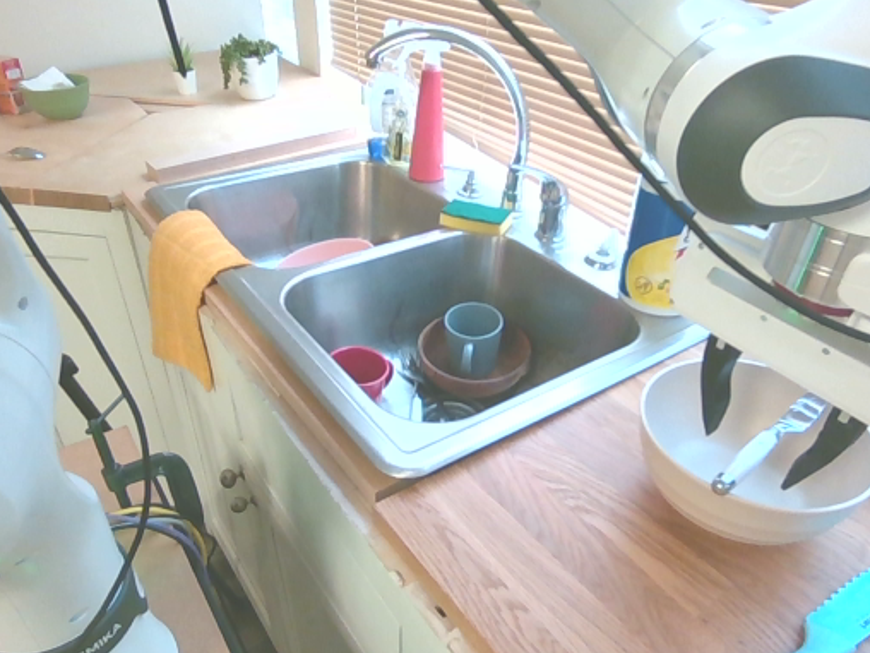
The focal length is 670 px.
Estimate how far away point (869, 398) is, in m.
0.414
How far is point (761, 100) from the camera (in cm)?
30.3
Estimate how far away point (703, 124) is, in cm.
31.8
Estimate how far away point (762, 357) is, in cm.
46.8
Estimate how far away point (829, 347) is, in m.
0.424
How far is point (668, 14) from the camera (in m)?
0.379
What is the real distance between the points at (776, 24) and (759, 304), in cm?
19.5
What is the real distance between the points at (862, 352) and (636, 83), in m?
0.214
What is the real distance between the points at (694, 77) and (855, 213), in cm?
12.0
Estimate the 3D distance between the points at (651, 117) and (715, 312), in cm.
18.4
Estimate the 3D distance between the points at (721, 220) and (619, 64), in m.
0.122
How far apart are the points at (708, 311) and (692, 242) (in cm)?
5.2
